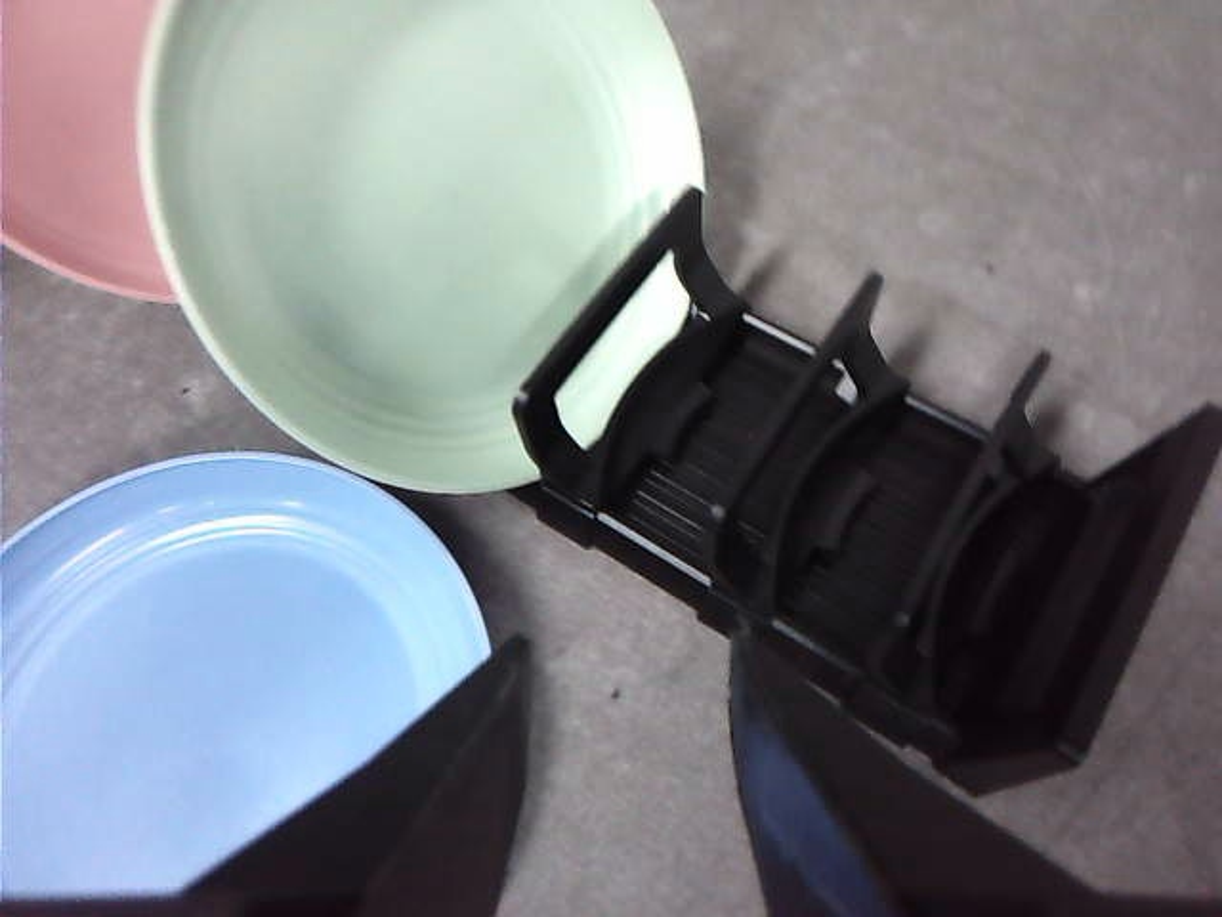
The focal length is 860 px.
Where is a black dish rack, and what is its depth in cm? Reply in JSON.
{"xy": [961, 587], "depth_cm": 28.7}
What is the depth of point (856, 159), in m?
0.400
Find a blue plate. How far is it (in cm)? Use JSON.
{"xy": [231, 621], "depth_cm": 30.8}
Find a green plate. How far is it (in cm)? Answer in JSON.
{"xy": [396, 190], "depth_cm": 28.5}
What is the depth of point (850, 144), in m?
0.404
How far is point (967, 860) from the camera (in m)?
0.069
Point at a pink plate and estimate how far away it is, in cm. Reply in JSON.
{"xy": [73, 205], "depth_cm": 31.6}
